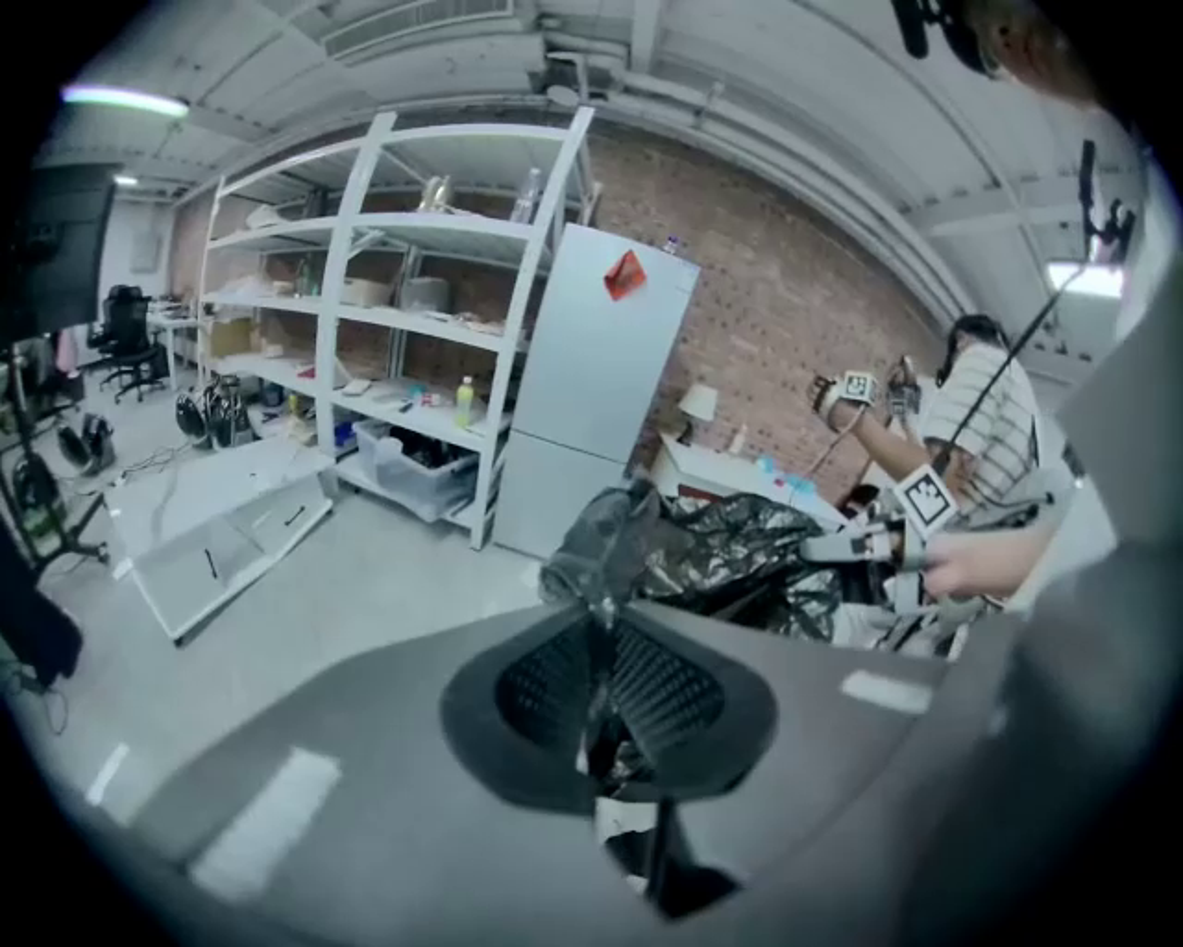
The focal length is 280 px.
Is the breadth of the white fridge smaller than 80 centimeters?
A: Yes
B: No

A: Yes

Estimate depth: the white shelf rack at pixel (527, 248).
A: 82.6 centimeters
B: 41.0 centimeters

A: 82.6 centimeters

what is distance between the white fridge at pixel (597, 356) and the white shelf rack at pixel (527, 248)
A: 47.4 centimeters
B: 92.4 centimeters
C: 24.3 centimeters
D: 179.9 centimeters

A: 47.4 centimeters

